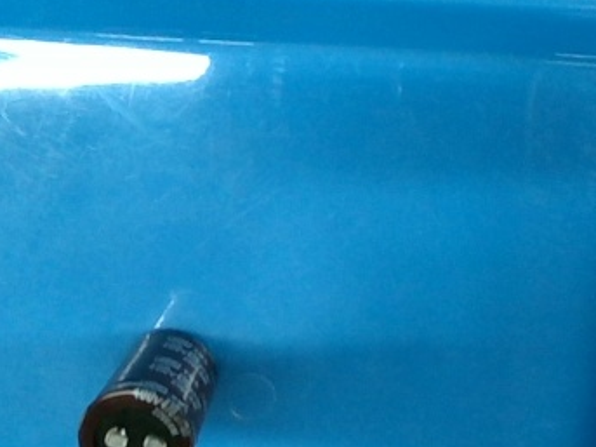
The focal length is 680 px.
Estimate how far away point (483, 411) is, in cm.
21.0
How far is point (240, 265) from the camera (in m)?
0.207
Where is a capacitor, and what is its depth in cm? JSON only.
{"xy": [152, 413], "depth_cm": 16.8}
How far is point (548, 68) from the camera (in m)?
0.186
